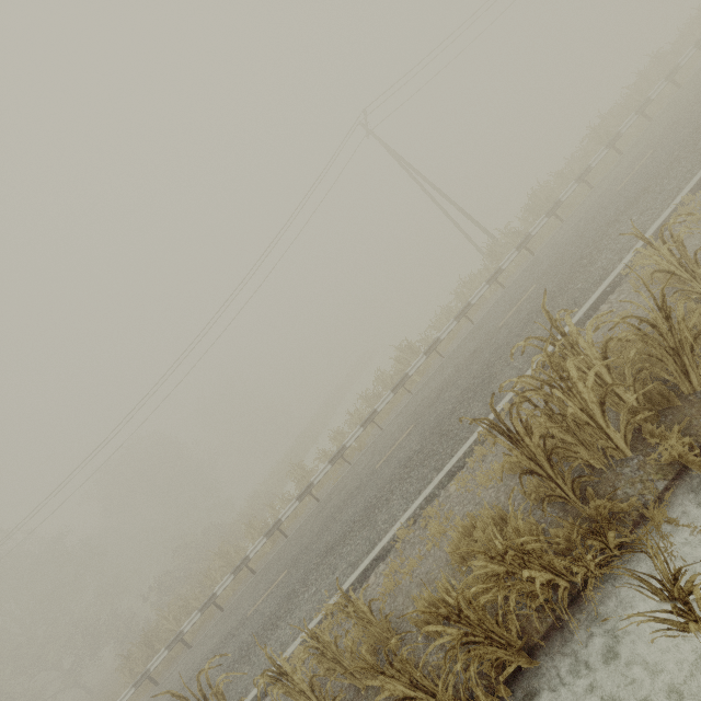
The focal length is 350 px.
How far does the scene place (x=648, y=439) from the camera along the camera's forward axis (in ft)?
13.2

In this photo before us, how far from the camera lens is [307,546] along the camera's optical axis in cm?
1074

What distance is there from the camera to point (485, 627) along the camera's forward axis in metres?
3.37

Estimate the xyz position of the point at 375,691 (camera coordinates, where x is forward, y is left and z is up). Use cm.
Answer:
(463, -33, -451)

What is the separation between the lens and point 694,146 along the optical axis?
28.5 ft

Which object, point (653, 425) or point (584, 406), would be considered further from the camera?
point (653, 425)

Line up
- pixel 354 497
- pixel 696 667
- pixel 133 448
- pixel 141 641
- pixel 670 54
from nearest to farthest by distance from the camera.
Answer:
pixel 696 667
pixel 354 497
pixel 141 641
pixel 670 54
pixel 133 448

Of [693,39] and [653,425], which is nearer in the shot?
[653,425]

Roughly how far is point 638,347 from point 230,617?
14.4 m

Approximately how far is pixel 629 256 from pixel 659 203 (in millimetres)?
1930

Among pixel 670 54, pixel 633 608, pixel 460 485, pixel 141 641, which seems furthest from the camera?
pixel 670 54

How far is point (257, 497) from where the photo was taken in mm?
28453

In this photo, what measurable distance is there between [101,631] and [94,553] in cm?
657

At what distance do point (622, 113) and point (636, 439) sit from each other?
66.1ft

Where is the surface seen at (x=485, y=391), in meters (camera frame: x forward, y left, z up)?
(8.28, -3.20, -0.97)

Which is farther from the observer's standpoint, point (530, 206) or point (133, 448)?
point (133, 448)

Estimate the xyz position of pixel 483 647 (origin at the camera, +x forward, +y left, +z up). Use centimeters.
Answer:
(309, -117, -262)

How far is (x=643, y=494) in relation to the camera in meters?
3.76

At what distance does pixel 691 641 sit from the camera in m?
3.05

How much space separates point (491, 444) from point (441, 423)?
2.48 metres

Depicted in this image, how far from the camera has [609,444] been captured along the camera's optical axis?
3.97m
